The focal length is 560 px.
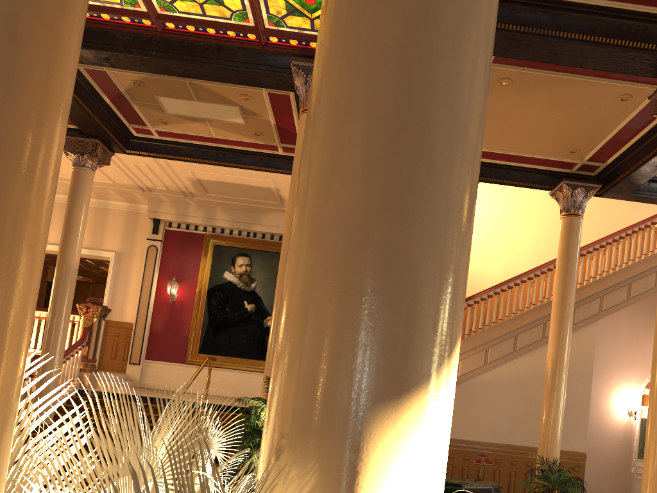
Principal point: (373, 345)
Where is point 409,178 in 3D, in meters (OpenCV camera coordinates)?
(0.06, -0.28, 0.92)

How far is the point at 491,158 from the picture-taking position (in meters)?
9.44

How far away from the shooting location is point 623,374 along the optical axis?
15.2 meters

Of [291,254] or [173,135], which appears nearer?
[291,254]

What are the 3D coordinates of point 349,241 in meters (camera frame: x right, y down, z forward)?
(-0.04, -0.17, 0.92)

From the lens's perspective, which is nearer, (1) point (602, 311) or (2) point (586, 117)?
(2) point (586, 117)

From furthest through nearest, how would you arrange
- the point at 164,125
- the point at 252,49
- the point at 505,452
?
1. the point at 505,452
2. the point at 164,125
3. the point at 252,49

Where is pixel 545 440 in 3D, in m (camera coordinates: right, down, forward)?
(2.82, 1.52, 9.03)

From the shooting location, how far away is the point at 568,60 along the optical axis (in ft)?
19.9

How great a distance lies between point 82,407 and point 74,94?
17.0ft

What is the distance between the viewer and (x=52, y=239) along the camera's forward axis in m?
14.7

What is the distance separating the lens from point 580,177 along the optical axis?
967cm

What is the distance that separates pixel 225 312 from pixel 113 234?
3707 millimetres

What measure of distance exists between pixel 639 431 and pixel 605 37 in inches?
475

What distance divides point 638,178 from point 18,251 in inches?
376

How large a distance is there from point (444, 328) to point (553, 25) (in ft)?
19.8

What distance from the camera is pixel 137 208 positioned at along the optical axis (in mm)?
14857

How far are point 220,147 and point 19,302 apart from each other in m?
10.0

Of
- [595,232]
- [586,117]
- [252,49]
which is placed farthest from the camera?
[595,232]

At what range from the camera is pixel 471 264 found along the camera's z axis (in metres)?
15.2

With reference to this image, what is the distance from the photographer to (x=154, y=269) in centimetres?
1445

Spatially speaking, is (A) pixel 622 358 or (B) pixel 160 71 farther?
(A) pixel 622 358

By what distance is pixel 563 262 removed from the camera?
925cm
